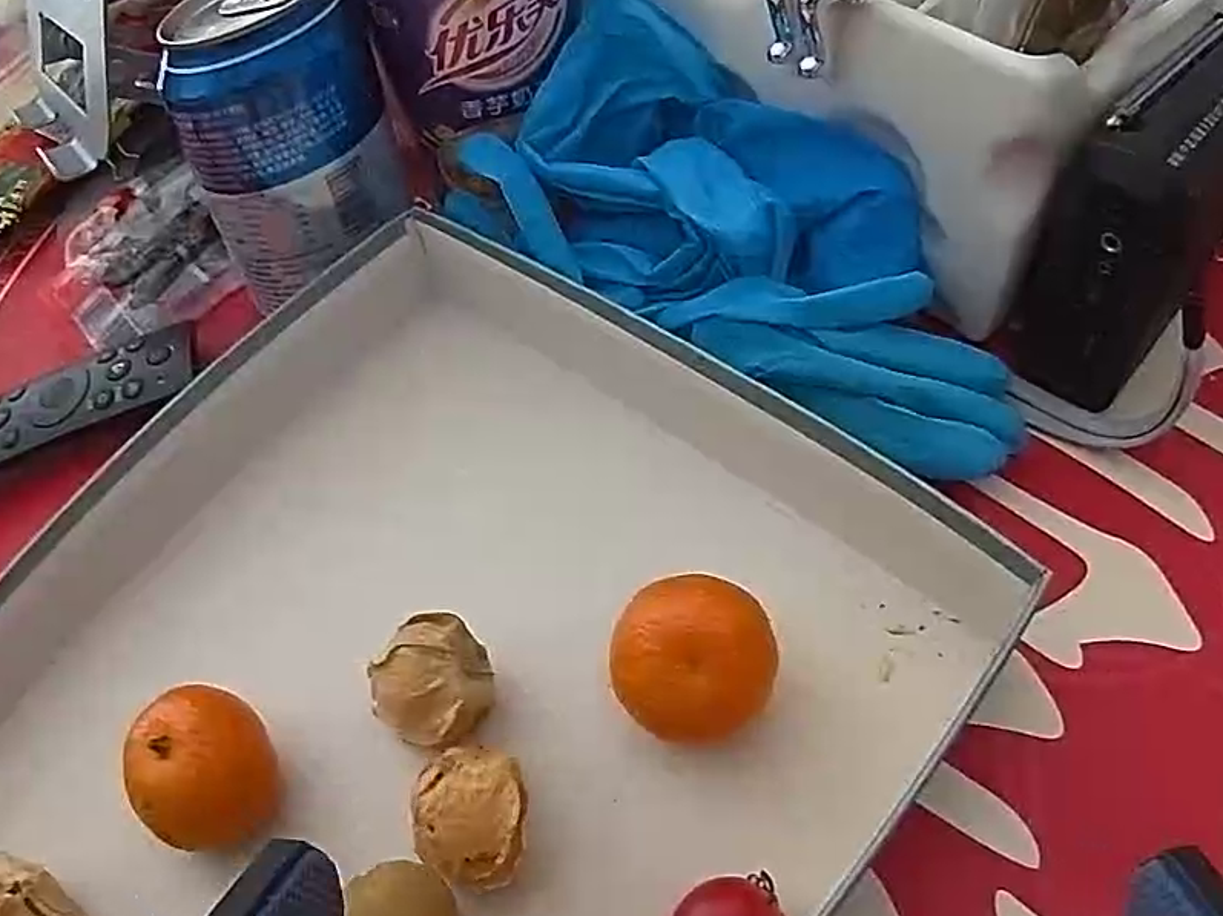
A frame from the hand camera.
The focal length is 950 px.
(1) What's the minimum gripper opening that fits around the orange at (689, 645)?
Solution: 0.034 m.
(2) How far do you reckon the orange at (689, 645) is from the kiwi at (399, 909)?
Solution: 0.079 m.
